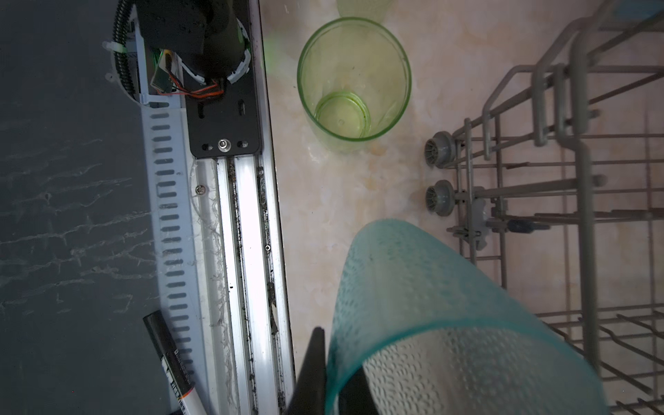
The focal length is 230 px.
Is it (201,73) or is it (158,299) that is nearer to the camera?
(201,73)

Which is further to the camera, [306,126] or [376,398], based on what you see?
[306,126]

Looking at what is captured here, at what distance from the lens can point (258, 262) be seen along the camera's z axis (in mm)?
252

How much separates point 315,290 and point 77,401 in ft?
0.861

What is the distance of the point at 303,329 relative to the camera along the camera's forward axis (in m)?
0.256

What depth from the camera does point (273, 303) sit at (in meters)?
0.258

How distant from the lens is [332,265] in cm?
25.8

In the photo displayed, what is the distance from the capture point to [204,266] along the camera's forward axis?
24.6 centimetres

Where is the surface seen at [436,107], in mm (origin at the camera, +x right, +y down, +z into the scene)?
(122, -109, 265)

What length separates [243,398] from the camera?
250 millimetres

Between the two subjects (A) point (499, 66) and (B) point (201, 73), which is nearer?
(B) point (201, 73)

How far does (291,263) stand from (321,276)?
3.5cm

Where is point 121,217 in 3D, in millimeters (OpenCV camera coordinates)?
(-215, 8, 239)

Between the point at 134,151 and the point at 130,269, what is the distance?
0.114 meters

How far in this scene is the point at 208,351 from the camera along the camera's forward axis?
0.808 ft

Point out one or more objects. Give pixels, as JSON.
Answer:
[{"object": "teal dimpled cup", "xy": [431, 305]}]

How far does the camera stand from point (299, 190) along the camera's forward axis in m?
0.255

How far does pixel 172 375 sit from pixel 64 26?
1.137 ft
